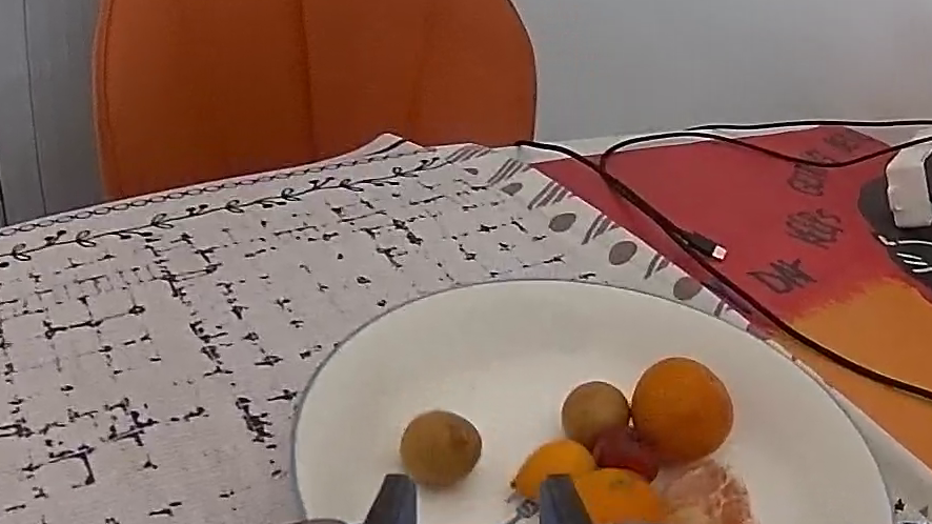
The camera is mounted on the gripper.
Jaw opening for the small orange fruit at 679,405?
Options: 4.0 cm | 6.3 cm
4.0 cm

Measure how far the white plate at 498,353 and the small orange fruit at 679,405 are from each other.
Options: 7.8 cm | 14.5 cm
7.8 cm

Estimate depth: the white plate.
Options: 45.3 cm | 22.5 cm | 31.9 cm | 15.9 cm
31.9 cm

